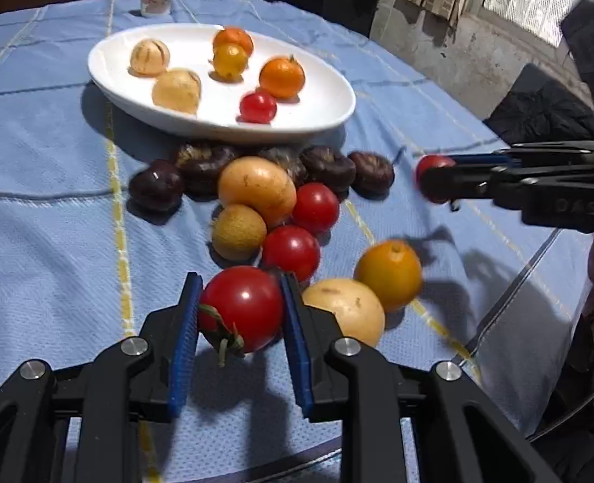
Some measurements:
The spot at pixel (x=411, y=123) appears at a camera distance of 39 cm.
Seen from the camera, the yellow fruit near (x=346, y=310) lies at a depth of 14 cm.
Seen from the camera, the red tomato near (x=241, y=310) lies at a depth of 10 cm.
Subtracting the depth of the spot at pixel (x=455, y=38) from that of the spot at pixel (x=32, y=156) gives -113 cm.
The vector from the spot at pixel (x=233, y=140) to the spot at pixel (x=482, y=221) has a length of 24 cm.
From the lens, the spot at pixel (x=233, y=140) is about 22 cm away.
